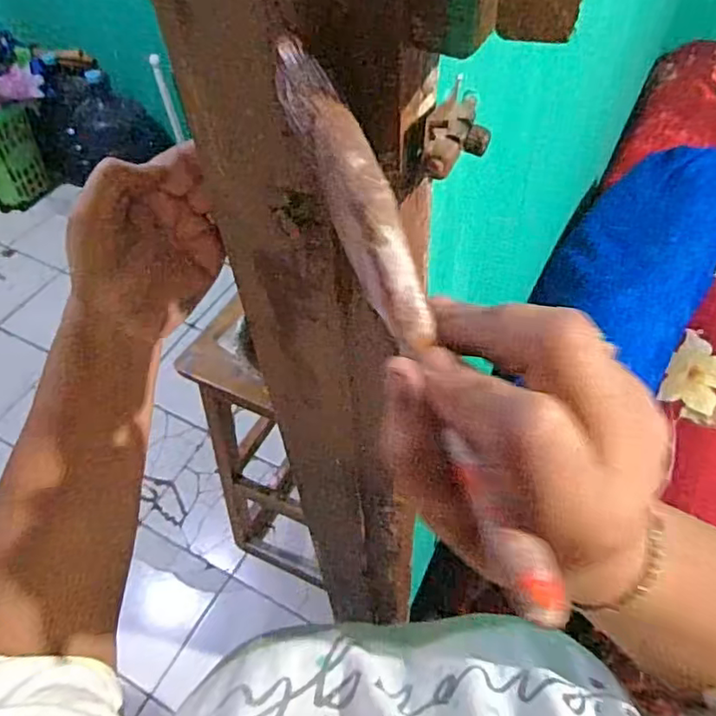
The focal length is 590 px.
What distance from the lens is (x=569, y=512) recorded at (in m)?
0.156

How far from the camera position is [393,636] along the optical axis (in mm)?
382

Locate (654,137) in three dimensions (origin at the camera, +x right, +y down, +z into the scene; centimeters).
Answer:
(70.9, -52.8, 141.7)

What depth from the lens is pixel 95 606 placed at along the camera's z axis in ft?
1.194

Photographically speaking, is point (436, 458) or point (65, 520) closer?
point (436, 458)

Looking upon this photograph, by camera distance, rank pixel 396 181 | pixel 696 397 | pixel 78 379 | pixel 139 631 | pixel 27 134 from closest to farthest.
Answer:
pixel 396 181, pixel 78 379, pixel 696 397, pixel 139 631, pixel 27 134

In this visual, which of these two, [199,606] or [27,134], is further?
[27,134]

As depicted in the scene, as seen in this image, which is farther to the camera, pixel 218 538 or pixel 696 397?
pixel 218 538

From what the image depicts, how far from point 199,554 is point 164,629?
0.642 feet

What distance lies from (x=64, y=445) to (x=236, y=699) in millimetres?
169

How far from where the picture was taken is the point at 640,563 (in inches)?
9.19

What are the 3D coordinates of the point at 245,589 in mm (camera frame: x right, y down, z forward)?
(-291, 601, 1533)

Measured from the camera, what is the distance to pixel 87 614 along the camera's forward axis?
358 millimetres

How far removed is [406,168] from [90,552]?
28.4 centimetres

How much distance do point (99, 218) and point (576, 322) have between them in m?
0.262

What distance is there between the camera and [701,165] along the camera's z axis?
3.515ft

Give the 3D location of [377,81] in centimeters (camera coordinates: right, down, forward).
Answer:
(0.7, -10.5, 22.5)

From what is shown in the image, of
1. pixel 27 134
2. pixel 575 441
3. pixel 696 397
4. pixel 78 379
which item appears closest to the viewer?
pixel 575 441

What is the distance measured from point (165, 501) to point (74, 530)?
1421 millimetres

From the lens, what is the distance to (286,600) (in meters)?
1.517

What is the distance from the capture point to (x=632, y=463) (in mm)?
169

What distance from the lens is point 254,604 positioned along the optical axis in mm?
1519

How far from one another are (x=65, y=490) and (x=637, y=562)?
0.964ft
